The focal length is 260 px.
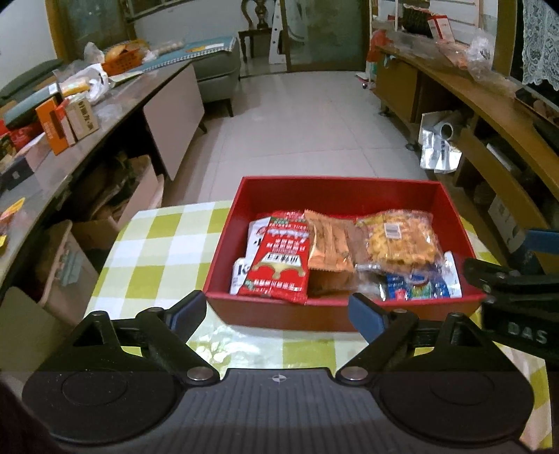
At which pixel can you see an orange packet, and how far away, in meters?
(328, 244), 0.261 meters

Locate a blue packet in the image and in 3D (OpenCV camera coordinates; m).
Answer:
[419,286], at (0.146, 0.052, 0.240)

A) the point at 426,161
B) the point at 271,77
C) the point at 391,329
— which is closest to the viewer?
the point at 391,329

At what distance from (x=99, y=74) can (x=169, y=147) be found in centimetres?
44.5

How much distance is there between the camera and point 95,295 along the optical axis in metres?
0.32

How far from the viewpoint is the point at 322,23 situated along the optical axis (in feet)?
5.44

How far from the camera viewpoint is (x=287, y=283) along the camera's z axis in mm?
230

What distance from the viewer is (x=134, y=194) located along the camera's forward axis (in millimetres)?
572

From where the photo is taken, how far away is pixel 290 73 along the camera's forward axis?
190.4 centimetres

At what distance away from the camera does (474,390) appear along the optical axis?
0.04 meters

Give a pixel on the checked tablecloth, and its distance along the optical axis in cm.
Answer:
(164, 244), 37.1 cm

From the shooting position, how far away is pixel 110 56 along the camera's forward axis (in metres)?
0.98

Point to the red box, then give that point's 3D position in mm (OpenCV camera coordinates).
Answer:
[335, 190], at (76, -61, 341)

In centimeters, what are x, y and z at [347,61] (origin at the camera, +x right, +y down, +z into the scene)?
(60.5, -154.5, 187.9)

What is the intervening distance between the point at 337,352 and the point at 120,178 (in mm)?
650

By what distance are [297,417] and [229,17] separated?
3.63 m

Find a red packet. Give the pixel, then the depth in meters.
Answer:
(283, 258), 0.254 meters

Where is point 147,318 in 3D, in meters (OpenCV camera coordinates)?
(-0.050, 0.031, 0.087)

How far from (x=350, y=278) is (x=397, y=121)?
4.009 feet

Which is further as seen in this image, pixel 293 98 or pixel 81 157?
pixel 293 98

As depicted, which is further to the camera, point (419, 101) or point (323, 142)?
point (323, 142)

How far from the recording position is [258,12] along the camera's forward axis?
2.29 meters
